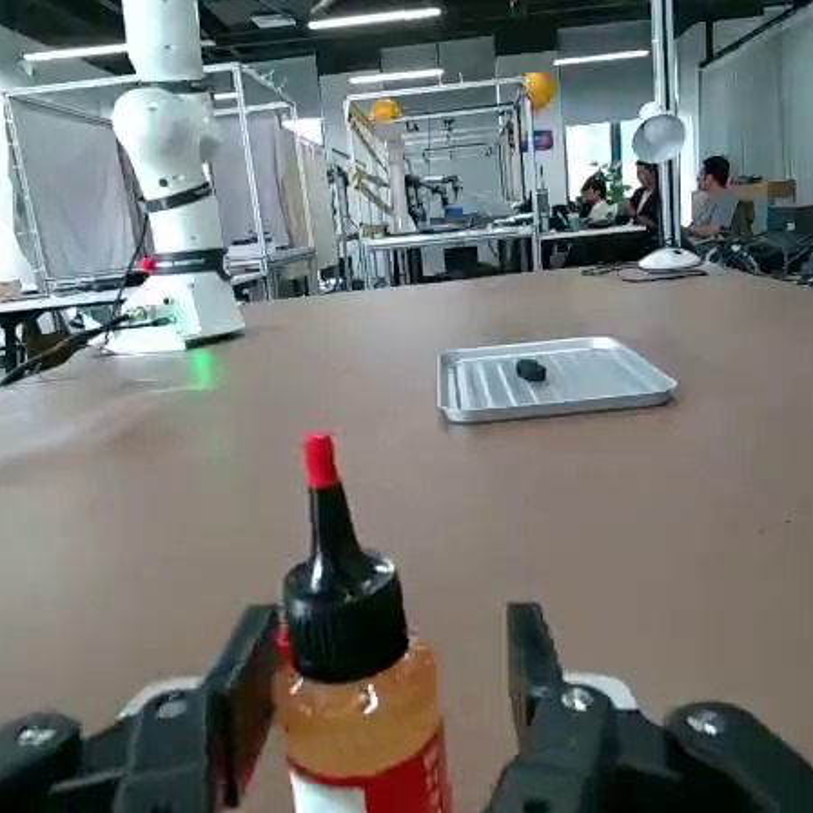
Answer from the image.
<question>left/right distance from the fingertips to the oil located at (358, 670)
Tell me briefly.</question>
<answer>From here, 5 millimeters to the left.</answer>
